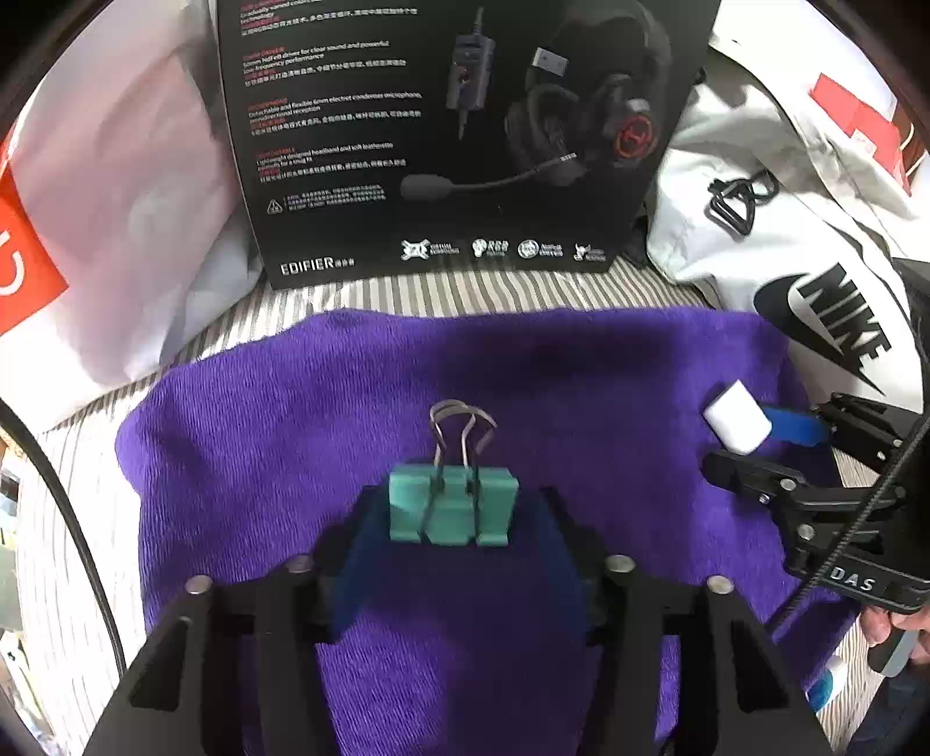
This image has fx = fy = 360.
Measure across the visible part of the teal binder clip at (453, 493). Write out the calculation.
True size ≈ 5.4 cm
Endpoints: (452, 545), (455, 399)
Size in the image = √((455 - 452)² + (545 - 399)²) = 146 px
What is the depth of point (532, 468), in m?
0.136
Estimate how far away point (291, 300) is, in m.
0.171
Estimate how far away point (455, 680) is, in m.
0.096
